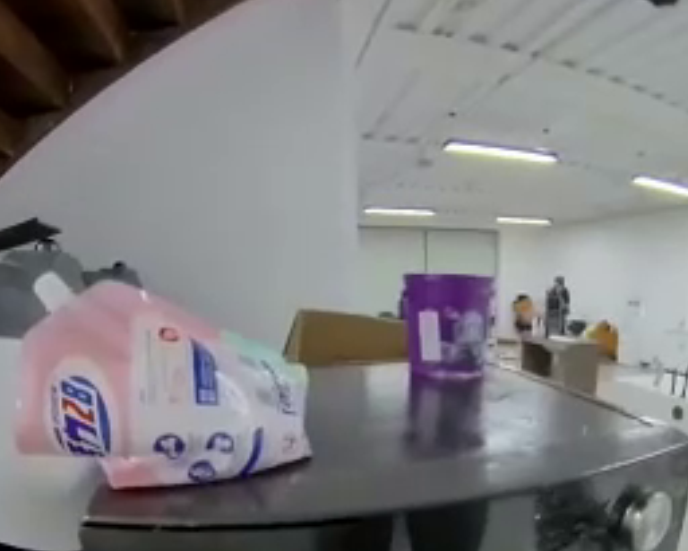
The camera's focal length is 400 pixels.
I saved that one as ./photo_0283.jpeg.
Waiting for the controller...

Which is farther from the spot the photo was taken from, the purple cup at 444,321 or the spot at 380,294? the spot at 380,294
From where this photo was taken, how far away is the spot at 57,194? 4.7 feet
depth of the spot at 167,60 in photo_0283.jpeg 5.0 feet
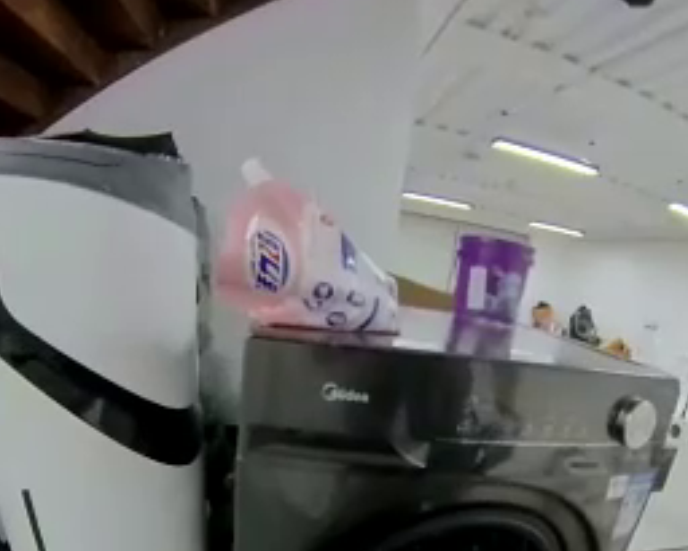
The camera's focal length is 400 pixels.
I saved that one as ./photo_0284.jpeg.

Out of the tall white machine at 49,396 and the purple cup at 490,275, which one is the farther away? the purple cup
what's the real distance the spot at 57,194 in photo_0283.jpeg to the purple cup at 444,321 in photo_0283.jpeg 5.1 feet
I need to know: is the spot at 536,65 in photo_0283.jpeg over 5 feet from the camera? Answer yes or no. yes
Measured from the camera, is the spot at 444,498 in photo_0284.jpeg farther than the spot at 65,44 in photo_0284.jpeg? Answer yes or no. no
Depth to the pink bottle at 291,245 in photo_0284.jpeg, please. 1.4 feet
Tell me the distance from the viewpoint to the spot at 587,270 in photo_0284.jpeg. 21.7 feet
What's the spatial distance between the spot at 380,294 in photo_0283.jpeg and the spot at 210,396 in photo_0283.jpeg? 17.4 feet
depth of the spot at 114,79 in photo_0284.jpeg 5.1 feet
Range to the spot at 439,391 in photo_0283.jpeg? 1.9 feet
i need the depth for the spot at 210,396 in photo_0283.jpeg 0.9 feet
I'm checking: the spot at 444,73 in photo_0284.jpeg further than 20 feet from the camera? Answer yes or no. no
